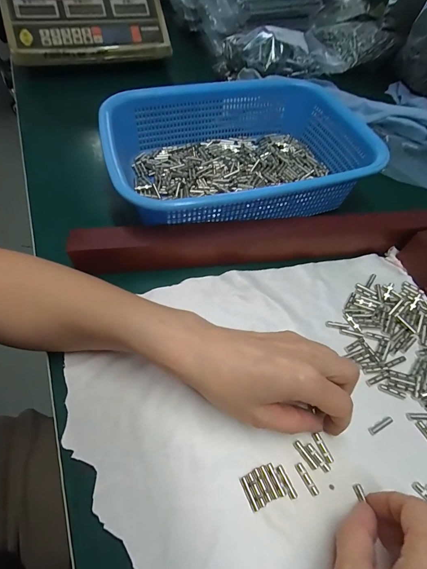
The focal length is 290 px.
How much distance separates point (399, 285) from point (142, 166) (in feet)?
1.07

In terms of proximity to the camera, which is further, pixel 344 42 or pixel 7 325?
pixel 344 42

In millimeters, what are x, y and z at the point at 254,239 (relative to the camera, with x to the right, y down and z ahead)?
(41, -45, 290)

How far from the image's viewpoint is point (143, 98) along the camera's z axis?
342 millimetres

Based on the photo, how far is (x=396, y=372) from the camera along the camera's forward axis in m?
0.25

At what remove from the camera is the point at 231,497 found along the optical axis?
0.20 metres

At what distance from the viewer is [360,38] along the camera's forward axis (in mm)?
536

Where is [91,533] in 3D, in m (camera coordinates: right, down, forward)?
(-0.075, 0.154, 0.182)

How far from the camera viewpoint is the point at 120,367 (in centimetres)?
23.8

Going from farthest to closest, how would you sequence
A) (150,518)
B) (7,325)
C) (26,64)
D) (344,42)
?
1. (344,42)
2. (26,64)
3. (7,325)
4. (150,518)

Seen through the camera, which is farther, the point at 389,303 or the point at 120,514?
the point at 389,303

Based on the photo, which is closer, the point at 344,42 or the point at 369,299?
the point at 369,299

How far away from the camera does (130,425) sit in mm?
214

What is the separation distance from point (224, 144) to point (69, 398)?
1.185 ft

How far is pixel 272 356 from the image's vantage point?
18.8 centimetres

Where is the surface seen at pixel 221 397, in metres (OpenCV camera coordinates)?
(0.005, 0.073, 0.188)

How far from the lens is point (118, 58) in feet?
1.63

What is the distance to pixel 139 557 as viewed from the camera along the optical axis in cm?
17.6

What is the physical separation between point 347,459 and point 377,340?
0.339 ft

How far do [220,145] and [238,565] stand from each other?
1.406ft

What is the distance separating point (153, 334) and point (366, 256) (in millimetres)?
249

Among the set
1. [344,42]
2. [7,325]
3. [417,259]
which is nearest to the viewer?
[7,325]

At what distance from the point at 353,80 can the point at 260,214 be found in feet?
1.53
